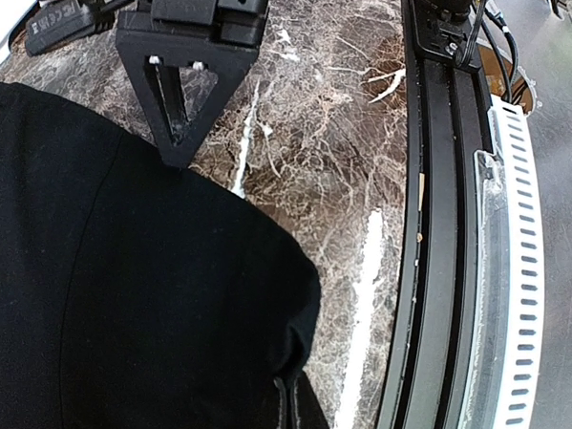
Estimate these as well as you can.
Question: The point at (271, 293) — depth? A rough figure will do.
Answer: 18 cm

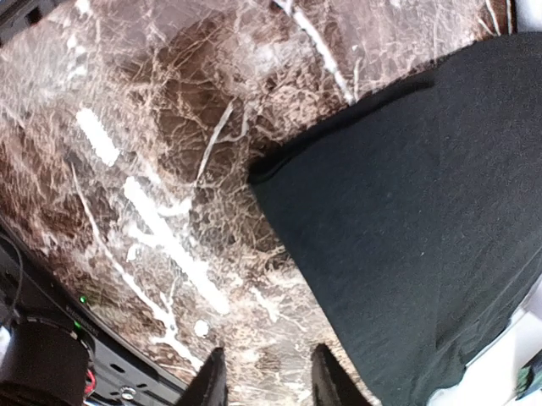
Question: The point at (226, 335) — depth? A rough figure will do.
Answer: 21 cm

